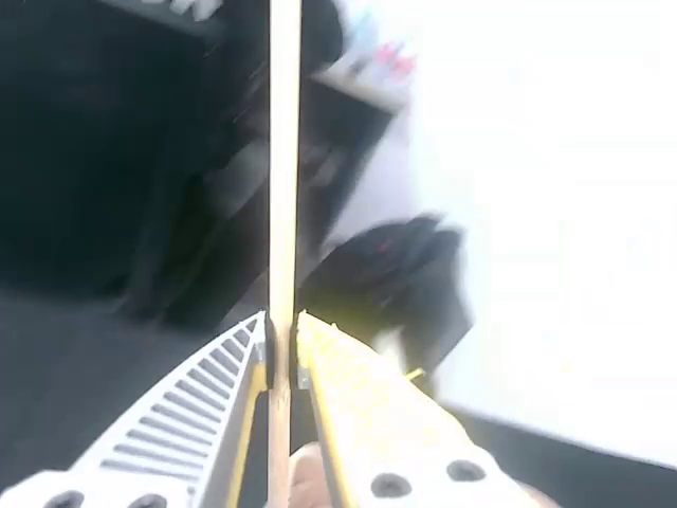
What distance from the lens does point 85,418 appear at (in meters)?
0.372

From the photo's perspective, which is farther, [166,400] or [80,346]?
[80,346]

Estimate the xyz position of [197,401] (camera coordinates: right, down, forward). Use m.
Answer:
(-0.024, 0.029, 0.091)

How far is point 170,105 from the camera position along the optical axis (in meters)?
0.598

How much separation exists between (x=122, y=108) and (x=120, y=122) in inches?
0.67

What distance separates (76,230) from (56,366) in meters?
0.276

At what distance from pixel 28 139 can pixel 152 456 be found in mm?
603

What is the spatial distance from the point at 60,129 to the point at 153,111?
0.352ft

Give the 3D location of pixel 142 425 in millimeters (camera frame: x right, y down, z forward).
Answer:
(-32, 31, 85)

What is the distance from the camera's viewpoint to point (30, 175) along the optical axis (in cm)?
58.0

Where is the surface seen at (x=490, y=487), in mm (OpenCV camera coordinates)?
(24, 36, 72)

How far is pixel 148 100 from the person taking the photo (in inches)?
23.01

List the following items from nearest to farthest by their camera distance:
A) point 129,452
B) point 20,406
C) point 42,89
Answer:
point 129,452, point 20,406, point 42,89

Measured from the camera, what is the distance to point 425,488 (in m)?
0.072

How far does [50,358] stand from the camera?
0.399m

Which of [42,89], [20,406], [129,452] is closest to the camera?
[129,452]

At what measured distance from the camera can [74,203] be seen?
60.8 cm

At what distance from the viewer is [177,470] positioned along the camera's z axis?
0.076 metres

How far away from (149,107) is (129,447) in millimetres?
578

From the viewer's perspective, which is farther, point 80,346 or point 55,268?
point 55,268

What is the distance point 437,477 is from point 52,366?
40.4 centimetres

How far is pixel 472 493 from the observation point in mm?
71
